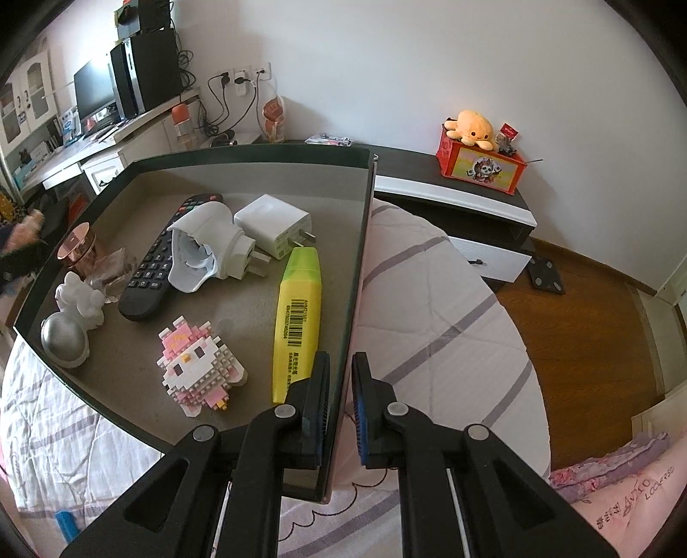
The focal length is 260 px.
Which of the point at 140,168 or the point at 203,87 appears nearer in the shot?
the point at 140,168

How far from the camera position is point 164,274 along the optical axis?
6.32 inches

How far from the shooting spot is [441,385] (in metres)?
0.140

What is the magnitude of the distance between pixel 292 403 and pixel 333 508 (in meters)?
0.075

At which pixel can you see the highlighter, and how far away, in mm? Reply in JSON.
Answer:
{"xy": [298, 318], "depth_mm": 148}

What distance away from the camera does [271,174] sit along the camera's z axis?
22.3 cm

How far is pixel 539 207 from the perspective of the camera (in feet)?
3.415

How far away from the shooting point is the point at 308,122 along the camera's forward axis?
96.6 centimetres

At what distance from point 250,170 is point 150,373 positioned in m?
0.193

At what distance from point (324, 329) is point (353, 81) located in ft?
3.494

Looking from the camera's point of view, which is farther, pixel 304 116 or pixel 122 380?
pixel 304 116

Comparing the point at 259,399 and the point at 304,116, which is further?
the point at 304,116

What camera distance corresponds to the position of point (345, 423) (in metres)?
0.129

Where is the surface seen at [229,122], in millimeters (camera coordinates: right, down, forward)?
(-498, -790, 961)

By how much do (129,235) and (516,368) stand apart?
36.5cm

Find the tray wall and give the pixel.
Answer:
[359, 258]

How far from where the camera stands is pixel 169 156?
0.691 feet

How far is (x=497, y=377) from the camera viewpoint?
14.1cm

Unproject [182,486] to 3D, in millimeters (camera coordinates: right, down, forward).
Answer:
(-37, 46, 43)
